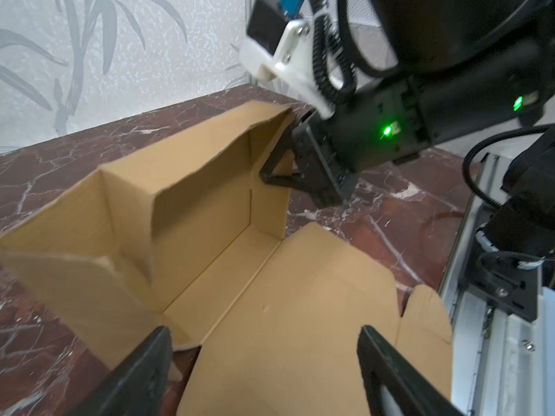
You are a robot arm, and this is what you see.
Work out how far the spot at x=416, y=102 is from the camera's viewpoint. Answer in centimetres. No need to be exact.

about 15 cm

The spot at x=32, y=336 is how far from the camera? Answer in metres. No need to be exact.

about 0.22 m

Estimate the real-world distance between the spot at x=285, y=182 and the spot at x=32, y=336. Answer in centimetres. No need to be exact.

about 29 cm

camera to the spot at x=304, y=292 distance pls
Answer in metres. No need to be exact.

about 0.27 m

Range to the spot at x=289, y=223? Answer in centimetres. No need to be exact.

about 35 cm

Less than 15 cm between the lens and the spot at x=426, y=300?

nope

